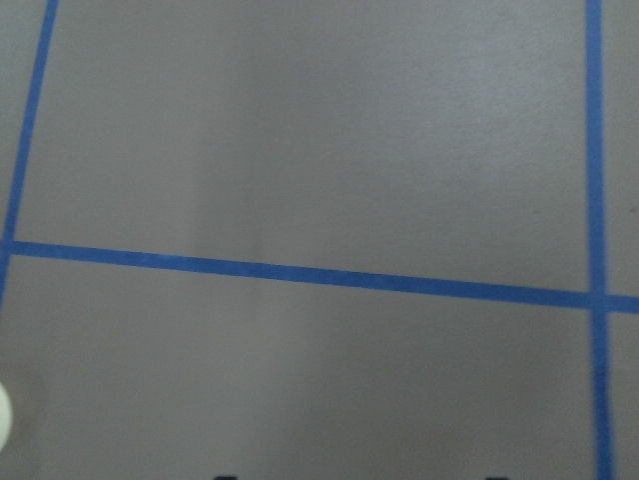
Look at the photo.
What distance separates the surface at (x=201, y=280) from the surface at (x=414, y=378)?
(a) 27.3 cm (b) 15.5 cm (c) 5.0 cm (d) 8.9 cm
b
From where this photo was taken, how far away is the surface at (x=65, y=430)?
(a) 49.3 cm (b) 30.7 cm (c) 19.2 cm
b
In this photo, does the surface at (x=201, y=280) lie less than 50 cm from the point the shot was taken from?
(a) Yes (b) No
a
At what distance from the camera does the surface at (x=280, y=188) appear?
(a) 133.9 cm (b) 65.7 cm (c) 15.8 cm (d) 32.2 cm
d
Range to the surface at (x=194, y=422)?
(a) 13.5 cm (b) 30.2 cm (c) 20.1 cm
b
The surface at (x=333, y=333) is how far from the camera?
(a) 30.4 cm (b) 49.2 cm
a
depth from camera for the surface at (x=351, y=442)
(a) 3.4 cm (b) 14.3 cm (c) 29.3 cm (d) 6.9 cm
c
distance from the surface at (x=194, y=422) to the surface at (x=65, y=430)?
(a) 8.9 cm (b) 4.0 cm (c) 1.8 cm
a
